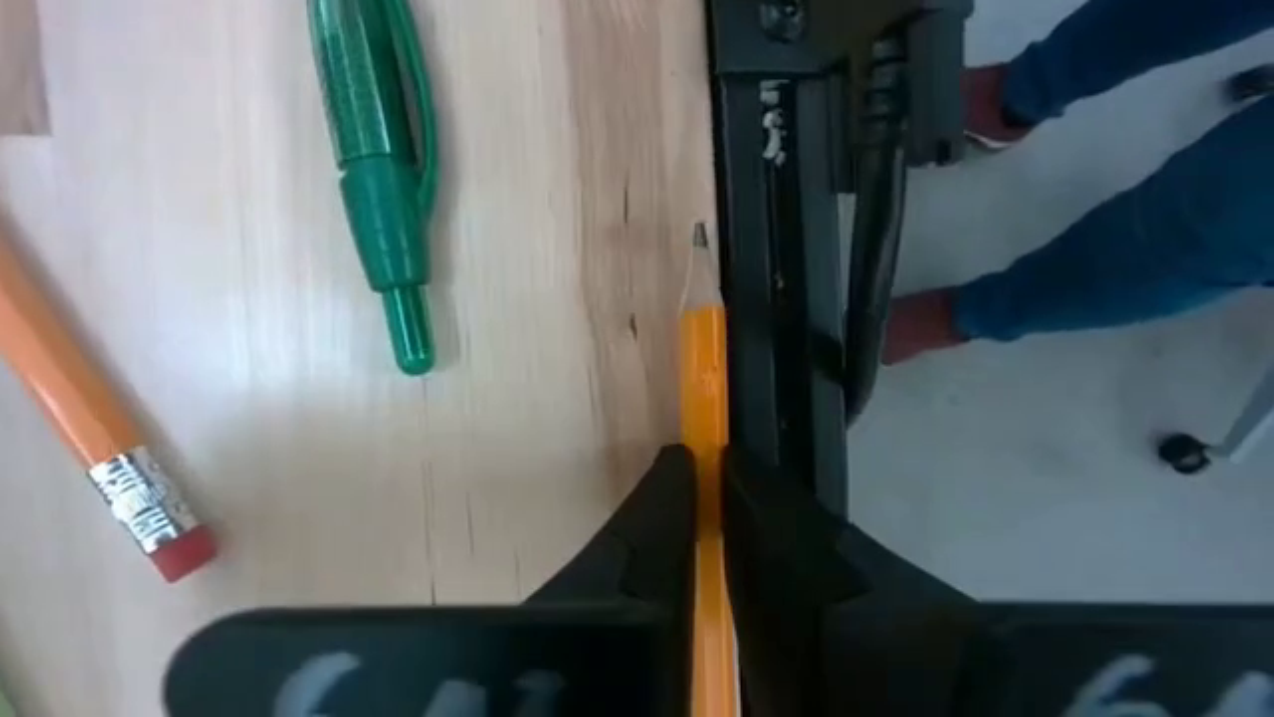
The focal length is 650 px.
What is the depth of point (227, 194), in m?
0.085
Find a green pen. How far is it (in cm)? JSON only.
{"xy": [369, 56], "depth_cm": 8.4}
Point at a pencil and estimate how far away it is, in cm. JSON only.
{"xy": [86, 411], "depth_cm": 8.3}
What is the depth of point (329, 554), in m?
0.091
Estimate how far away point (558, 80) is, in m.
0.090
